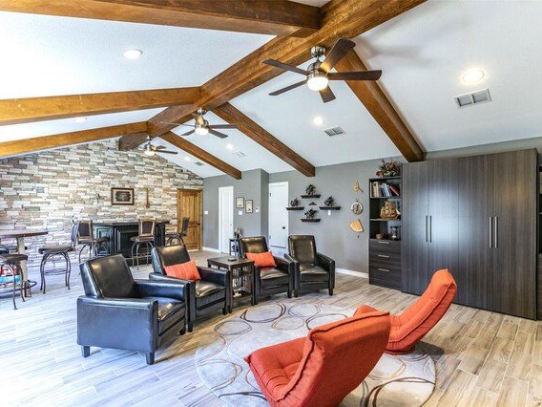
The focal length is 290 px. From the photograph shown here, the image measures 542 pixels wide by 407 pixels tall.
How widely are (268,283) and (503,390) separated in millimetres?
2920

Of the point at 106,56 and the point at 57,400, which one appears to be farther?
the point at 106,56

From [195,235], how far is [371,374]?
8615mm

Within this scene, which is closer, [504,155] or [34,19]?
[34,19]

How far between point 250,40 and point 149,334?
3.29 m

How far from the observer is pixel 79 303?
285 centimetres

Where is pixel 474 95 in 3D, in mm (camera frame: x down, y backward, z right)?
(-1429, -3831, 2688)

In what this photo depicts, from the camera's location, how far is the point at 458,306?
448 centimetres

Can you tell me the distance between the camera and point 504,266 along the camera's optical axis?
4.16 metres

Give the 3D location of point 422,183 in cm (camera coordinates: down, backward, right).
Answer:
(-33, -495, 258)

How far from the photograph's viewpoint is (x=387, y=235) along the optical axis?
5.82m

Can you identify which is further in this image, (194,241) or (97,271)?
(194,241)

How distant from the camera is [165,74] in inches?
148

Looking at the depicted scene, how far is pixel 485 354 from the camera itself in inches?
118

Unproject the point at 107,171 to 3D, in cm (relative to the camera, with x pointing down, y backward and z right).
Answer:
(-92, -834, -470)

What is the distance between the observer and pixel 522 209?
4016mm

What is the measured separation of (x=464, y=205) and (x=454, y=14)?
2805 mm

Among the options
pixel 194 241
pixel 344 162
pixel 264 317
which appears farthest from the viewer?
pixel 194 241

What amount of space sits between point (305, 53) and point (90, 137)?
5.08 metres

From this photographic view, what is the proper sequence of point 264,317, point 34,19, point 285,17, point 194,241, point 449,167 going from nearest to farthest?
point 34,19, point 285,17, point 264,317, point 449,167, point 194,241

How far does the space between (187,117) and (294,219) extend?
3.79 metres

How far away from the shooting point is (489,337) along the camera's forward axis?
3403 millimetres

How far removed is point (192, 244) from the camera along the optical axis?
10367 millimetres
